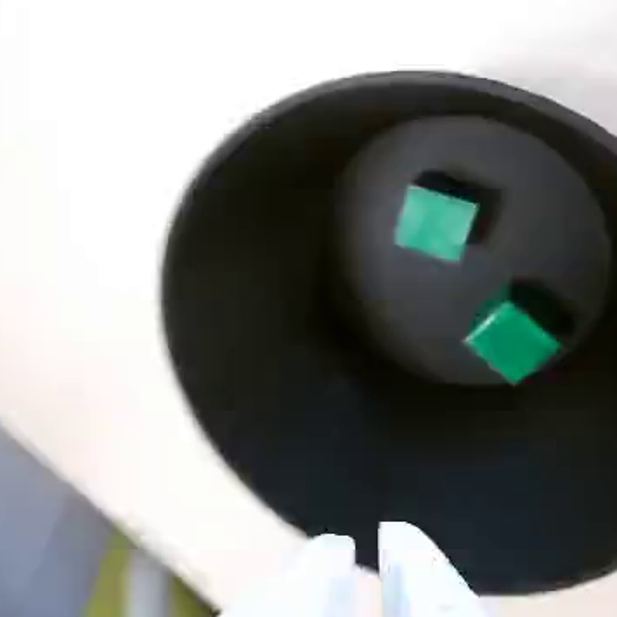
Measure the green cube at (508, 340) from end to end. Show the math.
Actual size ≈ 2.3 cm
Opposite edges: (484, 318), (538, 366)
Apparent size = √((538 - 484)² + (366 - 318)²) = 72 px
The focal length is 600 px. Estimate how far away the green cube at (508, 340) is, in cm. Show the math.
Distance from the camera = focal length · actual size / apparent size = 600 · 2.3 / 72 = 19.2 cm
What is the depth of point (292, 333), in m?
0.212
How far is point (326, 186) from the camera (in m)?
0.209
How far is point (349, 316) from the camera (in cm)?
23.0
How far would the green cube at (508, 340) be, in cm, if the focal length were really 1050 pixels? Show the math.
Distance from the camera = focal length · actual size / apparent size = 1050 · 2.3 / 72 = 33.5 cm
